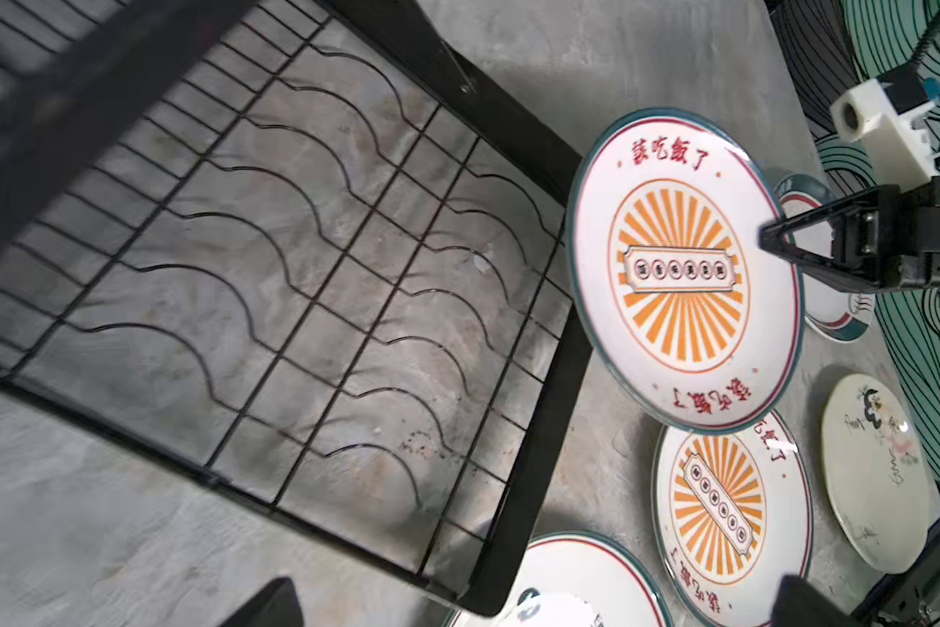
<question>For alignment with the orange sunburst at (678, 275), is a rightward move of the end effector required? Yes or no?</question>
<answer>yes</answer>
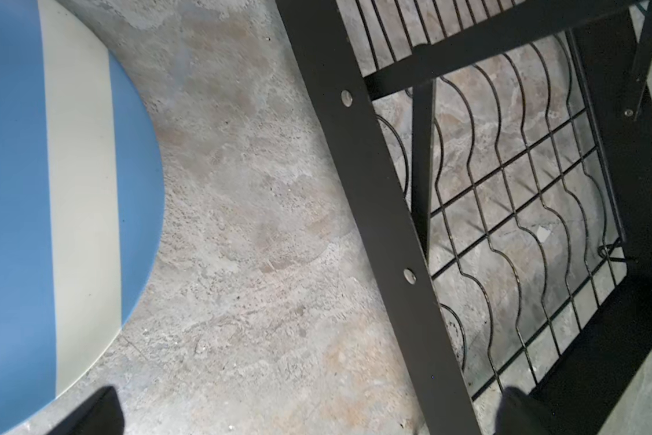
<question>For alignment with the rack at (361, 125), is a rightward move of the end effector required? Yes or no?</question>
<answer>yes</answer>
